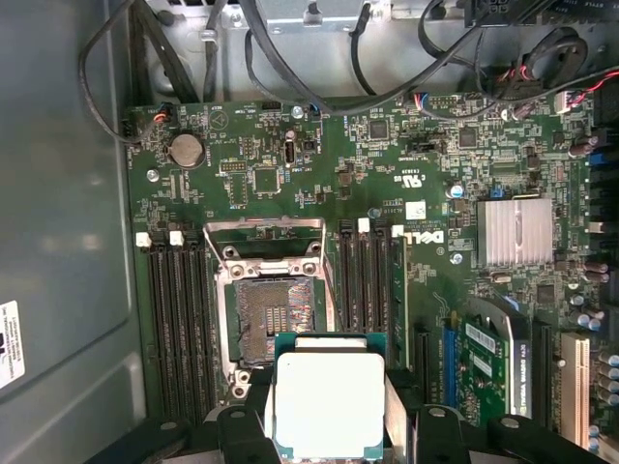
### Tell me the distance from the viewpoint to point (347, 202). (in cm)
roughly 25.2 centimeters

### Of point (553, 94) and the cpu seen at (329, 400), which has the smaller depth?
the cpu seen at (329, 400)

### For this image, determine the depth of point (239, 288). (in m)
roughly 0.251 meters

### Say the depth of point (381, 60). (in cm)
roughly 25.9 centimeters

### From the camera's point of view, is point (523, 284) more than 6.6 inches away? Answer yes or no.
yes

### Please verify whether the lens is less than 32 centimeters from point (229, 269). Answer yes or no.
yes

